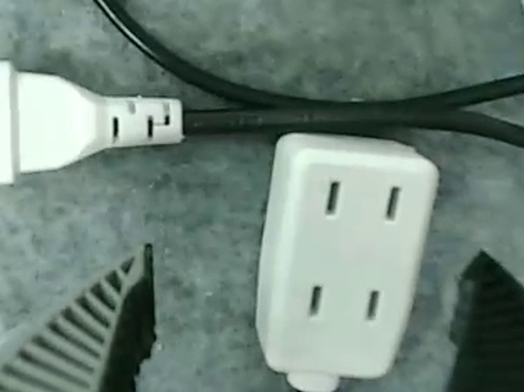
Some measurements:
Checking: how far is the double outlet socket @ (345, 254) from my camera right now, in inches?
Approximately 4.8 in.
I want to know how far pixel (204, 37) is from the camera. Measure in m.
Approximately 0.128 m.
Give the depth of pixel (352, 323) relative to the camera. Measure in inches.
Approximately 5.1 in.
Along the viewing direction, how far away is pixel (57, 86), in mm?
Approximately 113 mm.
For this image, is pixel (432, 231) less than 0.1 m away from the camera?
No.
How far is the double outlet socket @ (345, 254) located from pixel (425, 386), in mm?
Approximately 60 mm.
